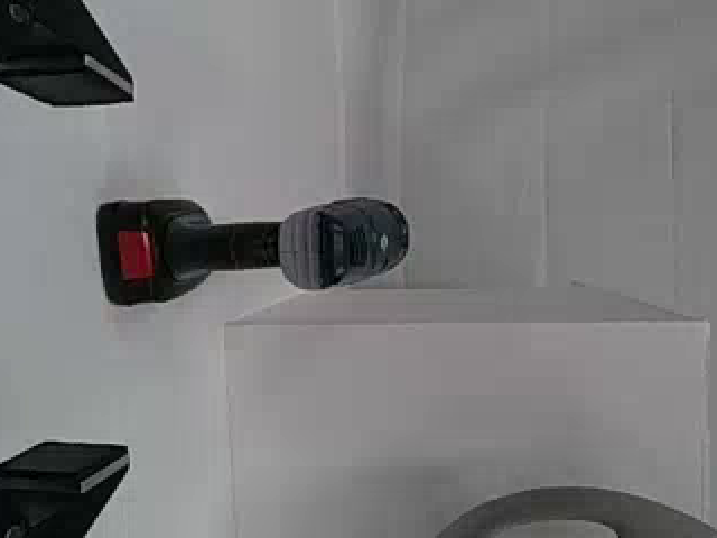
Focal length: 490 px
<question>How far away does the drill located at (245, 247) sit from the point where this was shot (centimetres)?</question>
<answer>28 centimetres</answer>
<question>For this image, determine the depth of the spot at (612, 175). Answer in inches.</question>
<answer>36 inches</answer>
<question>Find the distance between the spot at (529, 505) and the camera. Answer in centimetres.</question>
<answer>32 centimetres</answer>
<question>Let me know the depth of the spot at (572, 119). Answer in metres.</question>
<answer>0.92 metres</answer>
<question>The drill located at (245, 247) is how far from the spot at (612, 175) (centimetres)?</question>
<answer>85 centimetres</answer>
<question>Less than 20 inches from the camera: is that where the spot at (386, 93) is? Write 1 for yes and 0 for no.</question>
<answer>0</answer>
